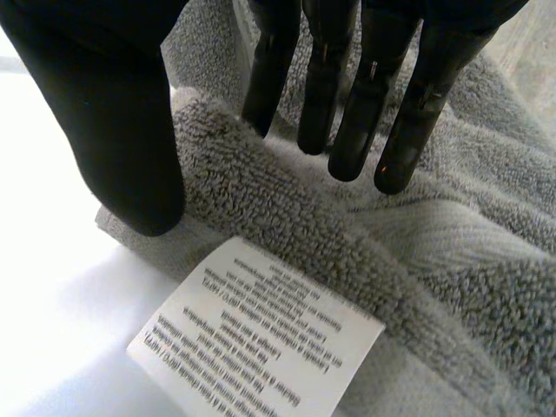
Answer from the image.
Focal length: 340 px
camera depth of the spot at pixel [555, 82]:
49.4 cm
